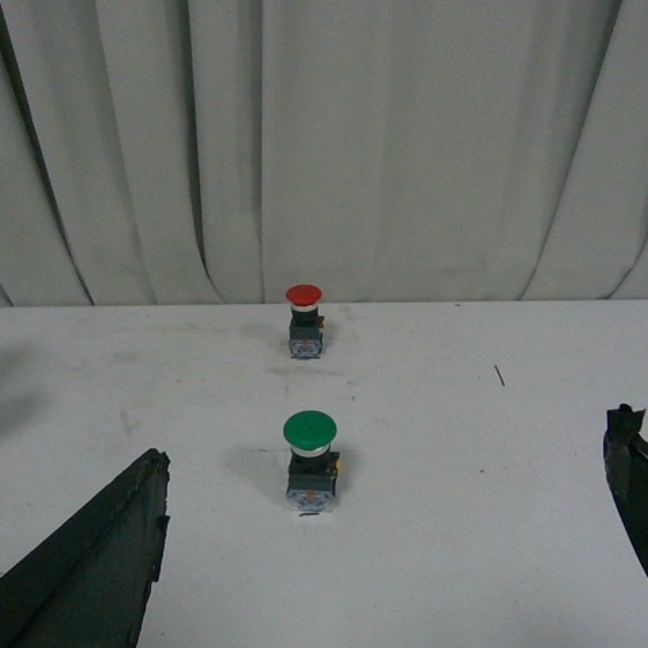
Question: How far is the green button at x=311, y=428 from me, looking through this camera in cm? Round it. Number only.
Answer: 39

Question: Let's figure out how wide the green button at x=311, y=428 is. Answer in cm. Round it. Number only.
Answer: 4

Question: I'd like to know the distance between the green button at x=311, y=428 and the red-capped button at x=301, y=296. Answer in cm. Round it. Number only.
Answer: 21

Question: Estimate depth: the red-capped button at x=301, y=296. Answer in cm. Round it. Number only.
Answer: 56

